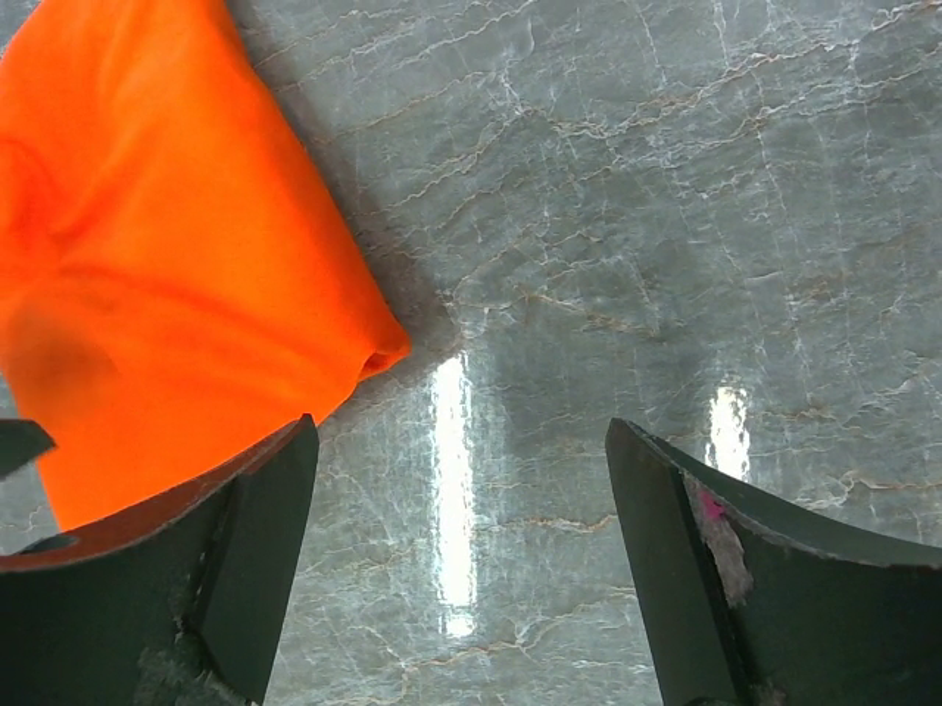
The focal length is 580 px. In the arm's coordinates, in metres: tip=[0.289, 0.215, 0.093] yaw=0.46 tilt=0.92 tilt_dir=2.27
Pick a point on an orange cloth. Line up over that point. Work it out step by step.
Orange cloth: at (192, 300)
Going straight down, the gripper lands at: (523, 410)
Gap right in the image ~ -0.124 m
Gap up in the image ~ 0.045 m
Image right, in the arm's axes = (cos(yaw), sin(yaw)) = (cos(0.46), sin(0.46)) = (0.896, 0.444)
Image up, in the arm's axes = (-sin(yaw), cos(yaw)) = (-0.444, 0.896)
Move = gap right * image right + gap up * image up = -0.124 * (0.896, 0.444) + 0.045 * (-0.444, 0.896) = (-0.131, -0.015) m
New position = tip + move = (0.289, 0.215) + (-0.131, -0.015) = (0.158, 0.200) m
Length of the move = sqrt((-0.131)**2 + (-0.015)**2) = 0.132 m
Already lined up (within 0.02 m)? 0.132 >= 0.02, so no
